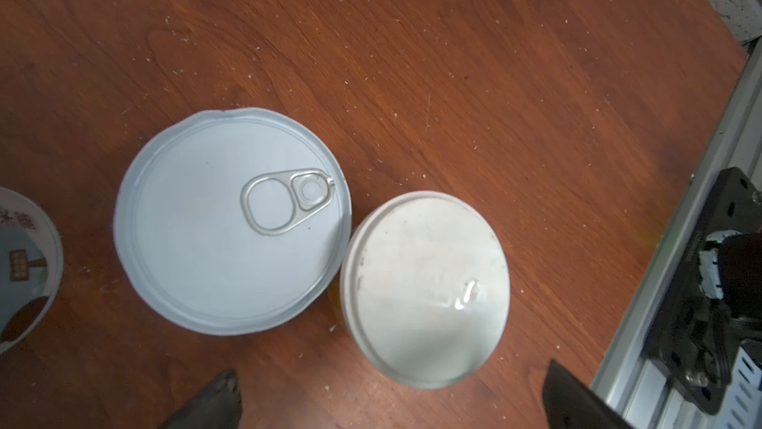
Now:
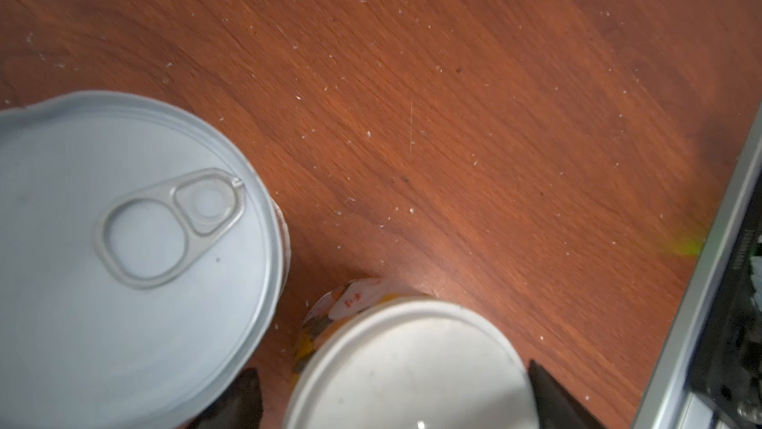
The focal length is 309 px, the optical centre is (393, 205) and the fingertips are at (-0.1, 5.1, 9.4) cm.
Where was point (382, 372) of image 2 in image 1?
[411, 223]
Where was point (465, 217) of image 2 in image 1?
[465, 187]
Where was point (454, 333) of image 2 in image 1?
[456, 211]
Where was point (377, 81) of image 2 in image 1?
[404, 77]
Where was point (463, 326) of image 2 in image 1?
[462, 209]
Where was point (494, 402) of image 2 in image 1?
[480, 259]
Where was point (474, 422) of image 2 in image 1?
[467, 267]
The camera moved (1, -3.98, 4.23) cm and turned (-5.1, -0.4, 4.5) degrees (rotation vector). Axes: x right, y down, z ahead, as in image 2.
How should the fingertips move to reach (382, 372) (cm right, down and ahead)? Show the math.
In image 1: (411, 223)
Lens distortion: small
With the camera's turn undone = (411, 223) rotated by (5.1, 0.4, -4.5) degrees = (413, 194)
Disparity in y = 194 − 372 = -178 px
Pixels from centre = 194 − 205 = -11 px
Depth = (focal length × move down − pixels from centre × move ahead) ÷ disparity = (309 × (-3.98) − (-11) × 4.23) ÷ (-178) = (-1229.82 − (-46.53)) ÷ (-178) = -1183.29 ÷ (-178) = 6.6 cm
Right of the camera ≈ -0.2 cm
Down from the camera ≈ 3.4 cm
From the fingertips = (right, down, depth) − fingertips = (-0.2, 3.4, 6.6) − (-0.1, 5.1, 9.4) = (-0.1, -1.7, -2.8) cm
Between the fingers? no
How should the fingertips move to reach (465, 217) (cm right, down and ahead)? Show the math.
In image 1: (465, 187)
Lens distortion: small
With the camera's turn undone = (465, 187) rotated by (5.1, 0.4, -4.5) degrees = (465, 153)
Disparity in y = 153 − 217 = -64 px
Pixels from centre = 153 − 205 = -52 px
Depth = (focal length × move down − pixels from centre × move ahead) ÷ disparity = (309 × (-3.98) − (-52) × 4.23) ÷ (-64) = (-1229.82 − (-219.96)) ÷ (-64) = -1009.86 ÷ (-64) = 15.8 cm
Right of the camera = (x − centre x) × depth ÷ focal length = (465 − 393) × 15.8 ÷ 309 = 3.7 cm
Down from the camera = (y − centre y) × depth ÷ focal length = (217 − 205) × 15.8 ÷ 309 = 0.6 cm
From the fingertips = (right, down, depth) − fingertips = (3.7, 0.6, 15.8) − (-0.1, 5.1, 9.4) = (3.8, -4.5, 6.4) cm
Between the fingers? no
